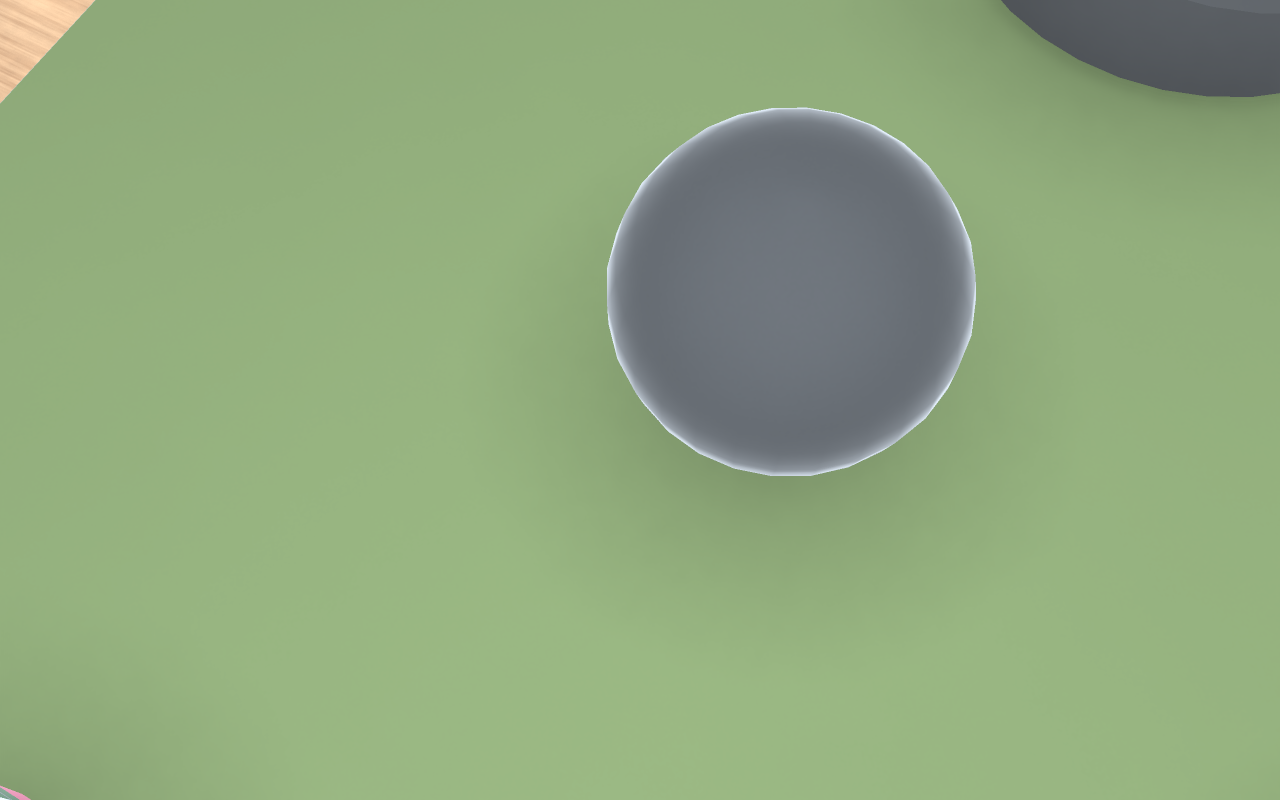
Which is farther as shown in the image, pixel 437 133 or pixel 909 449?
pixel 437 133

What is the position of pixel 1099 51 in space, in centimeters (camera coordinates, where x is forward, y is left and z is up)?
(28.4, -10.4, 7.9)

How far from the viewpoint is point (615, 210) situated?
0.913 ft

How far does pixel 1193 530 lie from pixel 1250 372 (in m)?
0.039

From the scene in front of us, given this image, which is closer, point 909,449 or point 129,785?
point 129,785

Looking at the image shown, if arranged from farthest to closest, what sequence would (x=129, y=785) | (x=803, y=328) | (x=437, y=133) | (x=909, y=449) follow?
(x=437, y=133), (x=909, y=449), (x=129, y=785), (x=803, y=328)

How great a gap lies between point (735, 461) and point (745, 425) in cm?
1.3

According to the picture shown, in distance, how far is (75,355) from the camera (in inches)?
10.41

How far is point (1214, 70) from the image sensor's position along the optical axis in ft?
0.909

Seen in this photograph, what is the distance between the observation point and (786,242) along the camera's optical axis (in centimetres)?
19.8

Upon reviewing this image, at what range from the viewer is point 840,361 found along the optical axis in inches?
7.90

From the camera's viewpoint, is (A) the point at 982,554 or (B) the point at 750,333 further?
(A) the point at 982,554

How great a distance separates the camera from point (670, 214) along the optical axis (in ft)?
0.684

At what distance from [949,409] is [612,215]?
0.084 metres

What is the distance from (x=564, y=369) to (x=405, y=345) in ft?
0.112

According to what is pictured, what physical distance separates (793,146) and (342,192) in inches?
4.67

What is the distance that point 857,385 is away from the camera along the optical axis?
0.203 metres

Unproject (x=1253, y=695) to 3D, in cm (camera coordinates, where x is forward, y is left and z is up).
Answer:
(23.3, -11.3, -5.5)

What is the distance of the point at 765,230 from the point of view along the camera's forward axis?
7.83 inches

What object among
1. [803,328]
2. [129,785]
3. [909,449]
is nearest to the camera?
[803,328]

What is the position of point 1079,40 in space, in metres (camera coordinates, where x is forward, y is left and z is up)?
(0.285, -0.100, 0.081)

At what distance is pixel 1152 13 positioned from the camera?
268 mm
